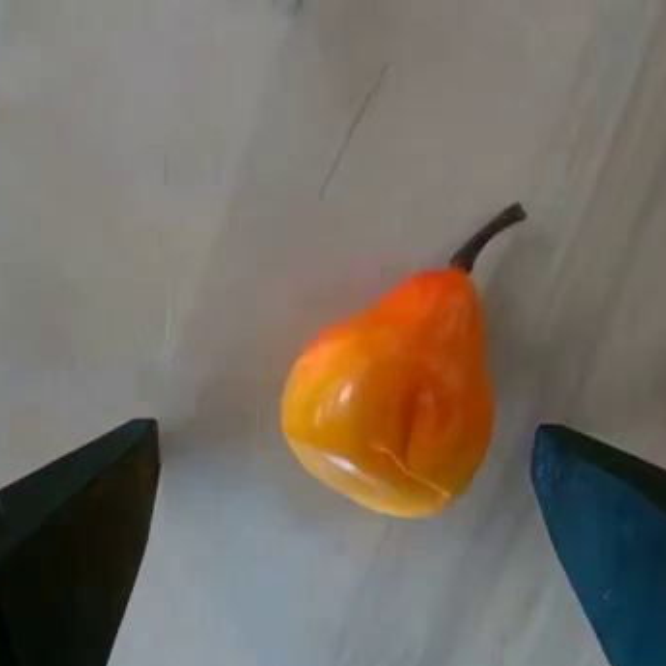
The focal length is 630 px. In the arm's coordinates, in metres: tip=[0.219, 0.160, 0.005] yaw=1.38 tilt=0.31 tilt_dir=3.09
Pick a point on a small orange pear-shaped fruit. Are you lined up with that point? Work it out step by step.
Small orange pear-shaped fruit: pixel (388, 392)
Going straight down, the gripper lands at: (349, 461)
Error right in the image ≈ 0.003 m
Error up in the image ≈ 0.014 m
Image right, in the arm's axes = (cos(yaw), sin(yaw)) = (cos(1.38), sin(1.38)) = (0.190, 0.982)
Image up, in the arm's axes = (-sin(yaw), cos(yaw)) = (-0.982, 0.190)
Move = error right × image right + error up × image up = 0.003 × (0.190, 0.982) + 0.014 × (-0.982, 0.190) = (-0.013, 0.006) m
Target = tip + move = (0.219, 0.160) + (-0.013, 0.006) = (0.206, 0.166) m
Length of the move = √((-0.013)² + 0.006²) = 0.014 m
Lined up (within 0.02 m)? 0.014 < 0.02, so yes
